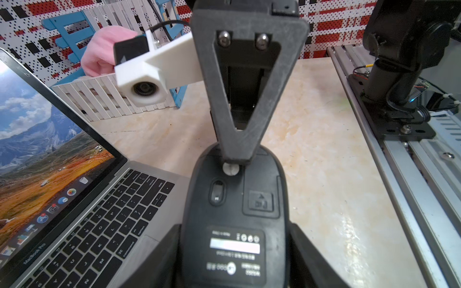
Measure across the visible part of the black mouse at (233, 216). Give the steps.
Actual span ≈ 5.2 cm
Edges: (183, 216), (288, 216)
Span in the image = 288 − 183 = 105 px
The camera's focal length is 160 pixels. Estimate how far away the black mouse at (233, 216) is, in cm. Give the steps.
Distance = focal length × actual span / span in the image = 160 × 5.2 / 105 = 7.9 cm
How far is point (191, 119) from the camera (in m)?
0.369
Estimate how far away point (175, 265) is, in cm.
7.2
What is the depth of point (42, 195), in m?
0.211
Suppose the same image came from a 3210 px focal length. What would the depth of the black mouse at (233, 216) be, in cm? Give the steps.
Distance = focal length × actual span / span in the image = 3210 × 5.2 / 105 = 159.0 cm
